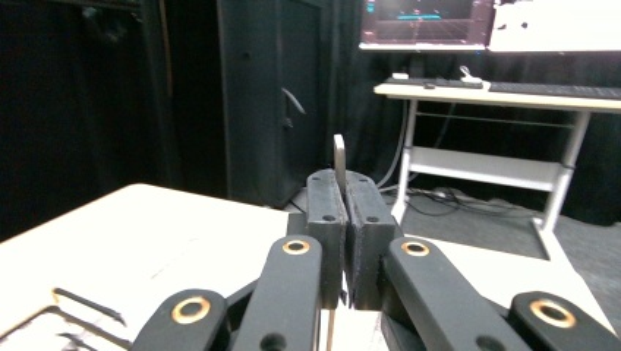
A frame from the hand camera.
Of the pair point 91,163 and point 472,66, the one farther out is point 472,66.
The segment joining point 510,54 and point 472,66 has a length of 0.17 meters.
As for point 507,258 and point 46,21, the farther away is point 46,21.
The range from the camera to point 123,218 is 0.56 meters.
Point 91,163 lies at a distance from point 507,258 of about 1.49 meters.
